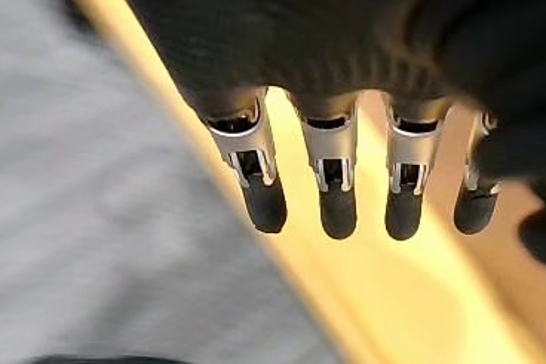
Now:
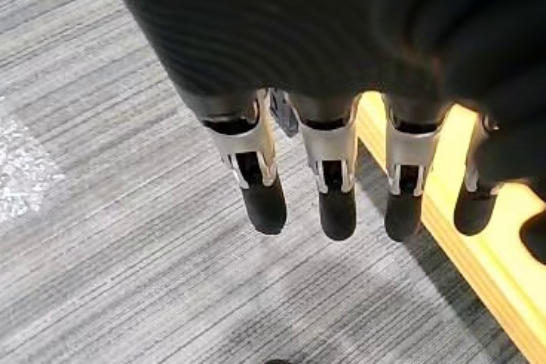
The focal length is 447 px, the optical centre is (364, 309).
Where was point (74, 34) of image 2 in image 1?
out of view
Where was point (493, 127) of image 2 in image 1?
on the gripper
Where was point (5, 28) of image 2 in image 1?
out of view
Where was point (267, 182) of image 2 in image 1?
on the gripper
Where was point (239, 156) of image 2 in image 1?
on the gripper
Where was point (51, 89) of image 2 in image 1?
out of view
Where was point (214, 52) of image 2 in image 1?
on the gripper
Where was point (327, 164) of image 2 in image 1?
on the gripper
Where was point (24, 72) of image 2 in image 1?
out of view
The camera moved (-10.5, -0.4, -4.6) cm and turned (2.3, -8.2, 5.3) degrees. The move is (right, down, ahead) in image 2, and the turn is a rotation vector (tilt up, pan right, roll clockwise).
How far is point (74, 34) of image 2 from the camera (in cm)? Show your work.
Same point in image 1: out of view, so can't triangulate
Depth by eye ≈ 61.4 cm
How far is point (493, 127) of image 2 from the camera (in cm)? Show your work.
Same point in image 1: it moves with the camera, so can't triangulate
Depth by eye ≈ 6.1 cm
